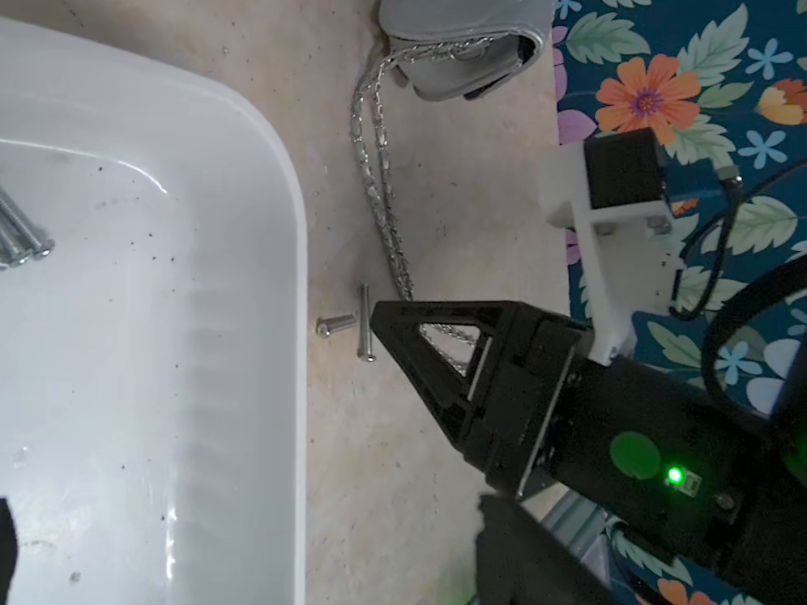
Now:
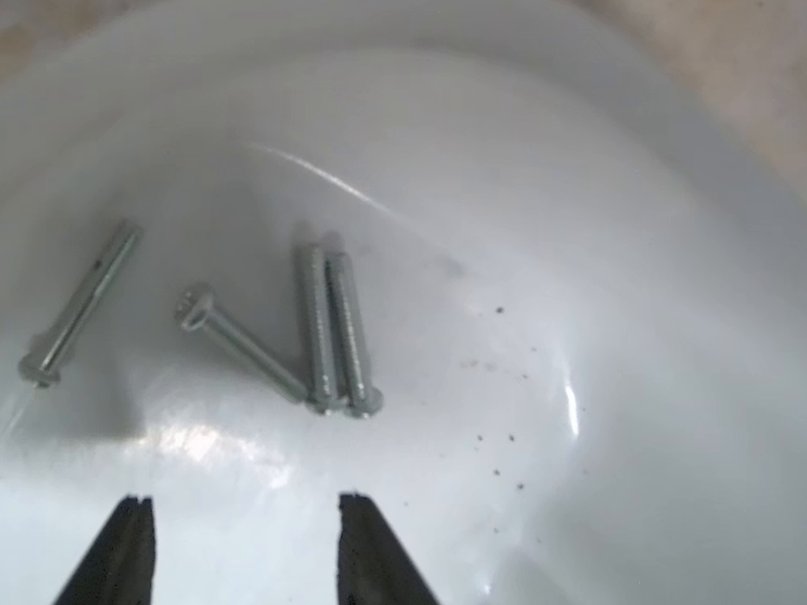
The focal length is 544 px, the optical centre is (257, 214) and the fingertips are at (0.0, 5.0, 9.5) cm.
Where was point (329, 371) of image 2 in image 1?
[12, 240]
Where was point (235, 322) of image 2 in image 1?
out of view
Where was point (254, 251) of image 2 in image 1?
out of view
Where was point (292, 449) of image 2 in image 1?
[13, 292]
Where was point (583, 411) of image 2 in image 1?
[180, 200]
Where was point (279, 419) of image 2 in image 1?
out of view
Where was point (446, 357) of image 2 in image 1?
[85, 207]
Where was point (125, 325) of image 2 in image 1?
out of view
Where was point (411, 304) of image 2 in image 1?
[47, 187]
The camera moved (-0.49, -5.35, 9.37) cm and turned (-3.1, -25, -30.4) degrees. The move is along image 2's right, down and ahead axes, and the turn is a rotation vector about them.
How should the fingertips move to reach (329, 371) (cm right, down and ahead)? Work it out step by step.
Same point in image 1: (12, 240)
Lens distortion: small
Without the rotation = (12, 240) rotated by (3.1, 25, 30.4) degrees = (280, 153)
Disparity in y = 153 − 371 = -218 px
Pixels from centre = 153 − 214 = -61 px
Depth = (focal length × move down − pixels from centre × move ahead) / disparity = (544 × (-5.35) − (-61) × 9.37) / (-218) = (-2910.4 − (-571.57)) / (-218) = -2338.83 / (-218) = 10.7 cm
Right of the camera ≈ 1.4 cm
Down from the camera ≈ 2.9 cm
Offset = (right, down, depth) − fingertips = (1.4, 2.9, 10.7) − (0.0, 5.0, 9.5) = (1.4, -2.1, 1.2) cm
Between the fingers? no
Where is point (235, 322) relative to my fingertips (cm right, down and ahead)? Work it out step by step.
Same point in image 1: out of view, so can't triangulate
Depth by eye ≈ 10.9 cm
Right of the camera ≈ -0.4 cm
Down from the camera ≈ 2.0 cm
Offset = (right, down, depth) − fingertips = (-0.4, 2.0, 10.9) − (0.0, 5.0, 9.5) = (-0.4, -3.0, 1.4) cm
Between the fingers? no
